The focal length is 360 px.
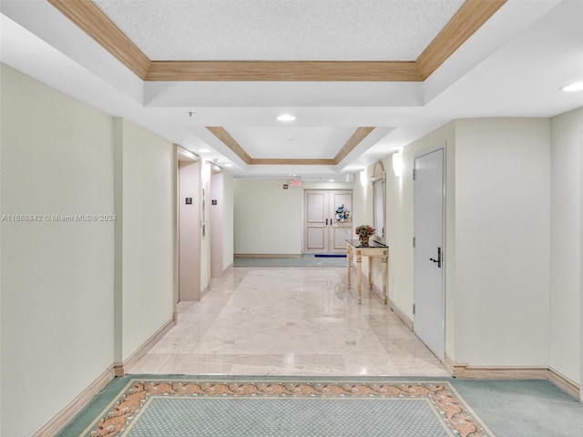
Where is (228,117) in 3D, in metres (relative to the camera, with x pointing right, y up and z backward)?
(-0.56, 0.89, -3.17)

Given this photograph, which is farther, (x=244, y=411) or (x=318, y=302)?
(x=318, y=302)

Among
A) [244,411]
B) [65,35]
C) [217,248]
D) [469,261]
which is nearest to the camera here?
[65,35]

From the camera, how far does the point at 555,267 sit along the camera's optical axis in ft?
10.4

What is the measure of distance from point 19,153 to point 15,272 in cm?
70

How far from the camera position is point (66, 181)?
8.39 ft

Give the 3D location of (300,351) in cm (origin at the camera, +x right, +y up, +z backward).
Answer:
(9, -142, -382)

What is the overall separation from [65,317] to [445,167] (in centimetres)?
342

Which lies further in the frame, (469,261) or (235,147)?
(235,147)

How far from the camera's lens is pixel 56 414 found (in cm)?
245

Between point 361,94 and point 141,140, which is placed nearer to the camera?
point 361,94

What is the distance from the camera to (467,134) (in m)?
3.25

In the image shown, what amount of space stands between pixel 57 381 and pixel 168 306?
6.89ft

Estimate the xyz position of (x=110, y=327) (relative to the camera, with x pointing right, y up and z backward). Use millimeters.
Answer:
(-1600, -964, -3186)

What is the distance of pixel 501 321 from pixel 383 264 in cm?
256

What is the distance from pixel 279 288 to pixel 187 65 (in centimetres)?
486

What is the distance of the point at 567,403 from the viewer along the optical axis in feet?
9.24

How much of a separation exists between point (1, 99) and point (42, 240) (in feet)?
2.83

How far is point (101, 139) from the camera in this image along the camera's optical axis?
3.03 meters

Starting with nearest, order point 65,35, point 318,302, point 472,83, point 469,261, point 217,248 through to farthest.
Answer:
point 65,35 < point 472,83 < point 469,261 < point 318,302 < point 217,248

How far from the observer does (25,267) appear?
85.4 inches

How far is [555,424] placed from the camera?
8.38 ft

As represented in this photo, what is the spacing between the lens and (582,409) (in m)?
2.74
